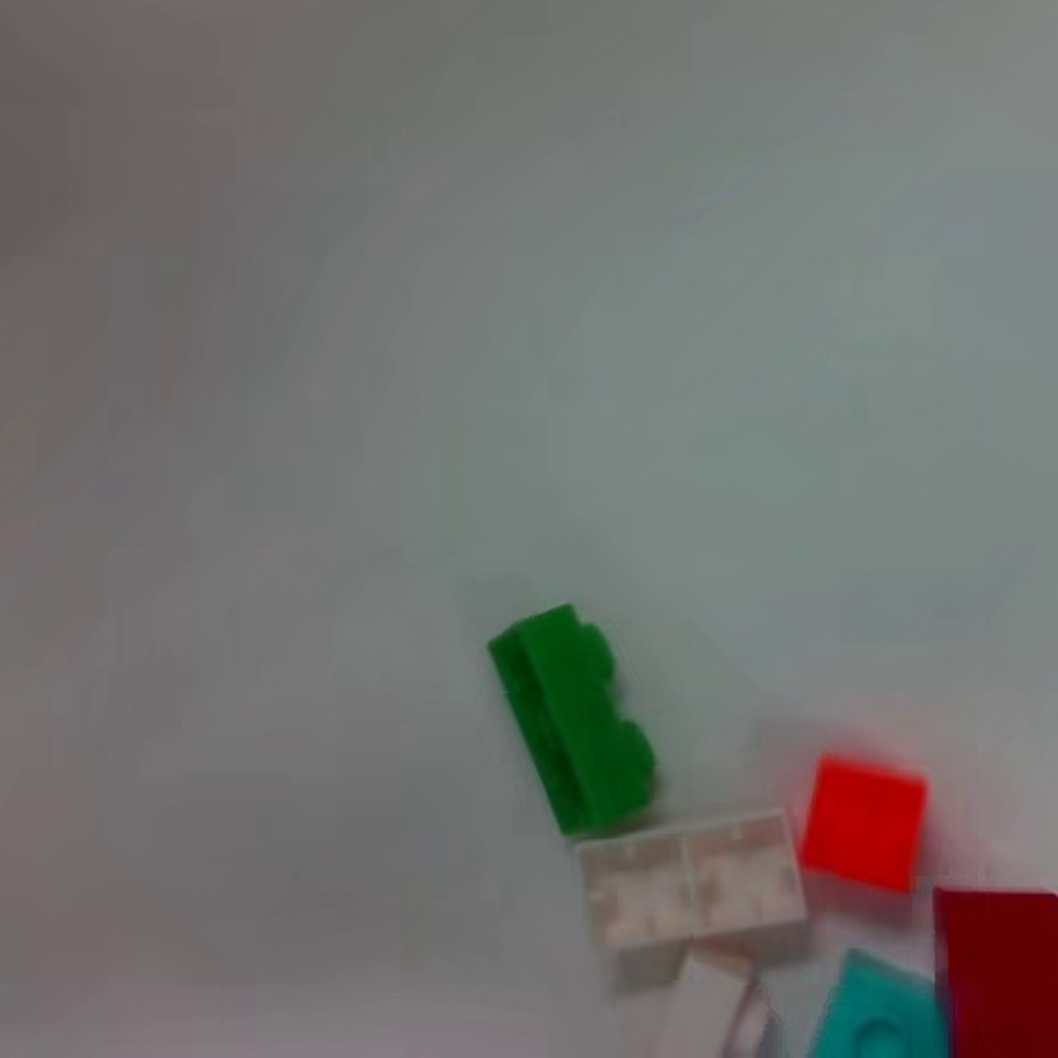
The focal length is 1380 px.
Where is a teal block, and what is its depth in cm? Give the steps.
Pixel: (881, 1018)
Endpoints: (826, 1003), (938, 1003)
Size in pixels = 938 - 826 = 112 px
Actual size ≈ 1.5 cm
Depth = focal length × actual size / size in pixels = 1380 × 1.5 / 112 = 18.5 cm
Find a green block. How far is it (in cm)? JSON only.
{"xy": [573, 719], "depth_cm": 19.7}
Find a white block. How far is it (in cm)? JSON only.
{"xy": [689, 881], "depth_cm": 19.9}
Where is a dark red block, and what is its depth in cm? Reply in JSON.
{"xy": [1008, 970], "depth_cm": 18.7}
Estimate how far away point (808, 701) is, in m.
0.21
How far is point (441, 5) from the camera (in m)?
0.22
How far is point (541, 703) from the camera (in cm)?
20.6
